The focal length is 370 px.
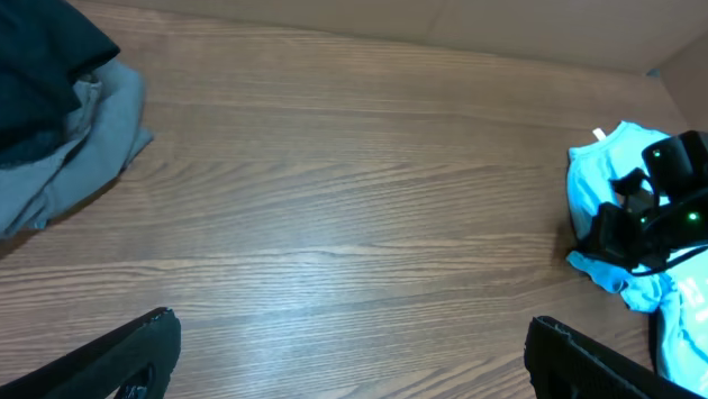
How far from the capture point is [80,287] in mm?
369

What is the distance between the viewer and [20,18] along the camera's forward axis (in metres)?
0.296

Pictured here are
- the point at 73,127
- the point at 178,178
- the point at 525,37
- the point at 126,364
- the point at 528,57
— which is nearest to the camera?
the point at 126,364

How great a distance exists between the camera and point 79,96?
0.352 metres

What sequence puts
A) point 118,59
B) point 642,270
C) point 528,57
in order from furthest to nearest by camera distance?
1. point 528,57
2. point 642,270
3. point 118,59

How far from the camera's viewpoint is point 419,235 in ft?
1.684

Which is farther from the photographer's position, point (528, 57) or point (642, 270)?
point (528, 57)

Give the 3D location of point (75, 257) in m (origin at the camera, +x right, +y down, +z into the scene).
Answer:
(-0.291, 0.061, 0.378)

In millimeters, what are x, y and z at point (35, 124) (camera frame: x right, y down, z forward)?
(-269, -64, 306)

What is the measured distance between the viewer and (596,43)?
30.22 inches

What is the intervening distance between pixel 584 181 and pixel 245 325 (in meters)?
0.610

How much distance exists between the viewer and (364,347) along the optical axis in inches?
16.88

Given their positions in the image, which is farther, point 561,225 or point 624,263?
point 561,225

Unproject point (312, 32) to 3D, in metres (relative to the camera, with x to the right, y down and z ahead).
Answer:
(-0.069, -0.281, 0.612)

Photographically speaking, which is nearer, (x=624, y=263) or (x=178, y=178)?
(x=178, y=178)

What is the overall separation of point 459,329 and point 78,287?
438 mm

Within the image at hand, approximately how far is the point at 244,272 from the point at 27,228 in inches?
8.79

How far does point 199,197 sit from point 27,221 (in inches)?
6.31

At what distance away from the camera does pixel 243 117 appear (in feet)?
1.658

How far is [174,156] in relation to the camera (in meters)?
0.454

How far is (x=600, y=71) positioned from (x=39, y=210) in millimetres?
1049

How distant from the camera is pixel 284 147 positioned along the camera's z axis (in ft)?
1.659

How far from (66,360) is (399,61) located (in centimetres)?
65.4
